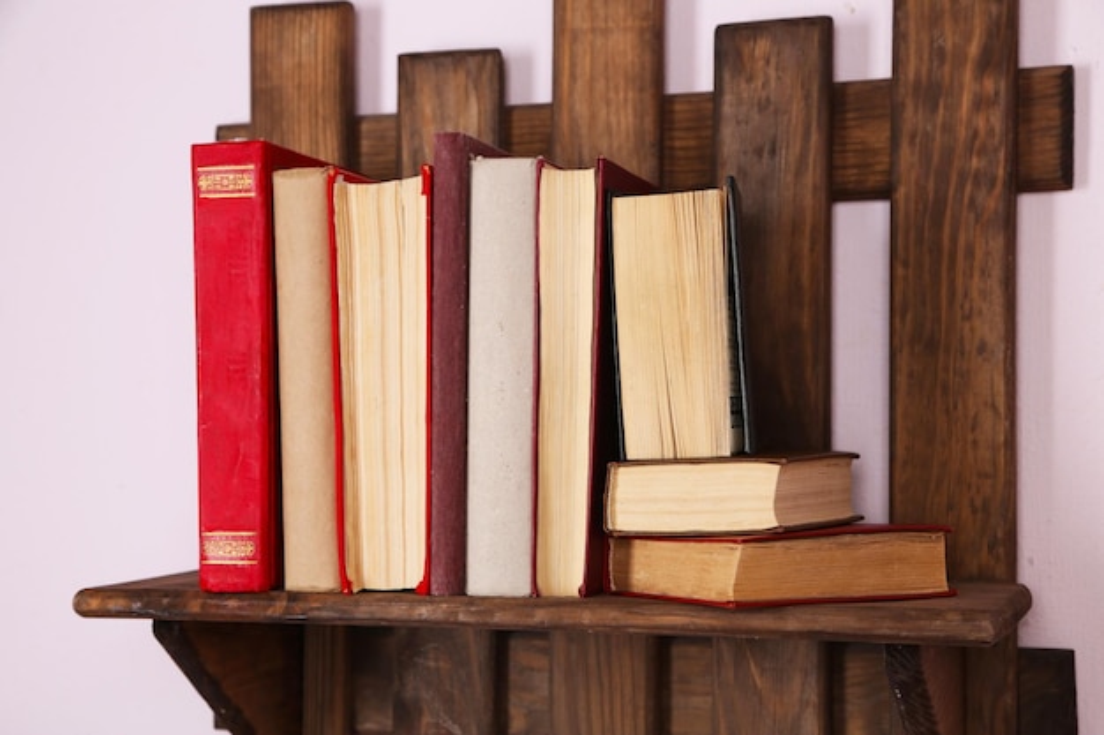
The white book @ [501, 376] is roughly 3.0cm across.
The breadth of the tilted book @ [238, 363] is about 3.7cm.
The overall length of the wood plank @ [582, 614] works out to 42.6cm.
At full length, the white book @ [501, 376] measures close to 20.4cm.
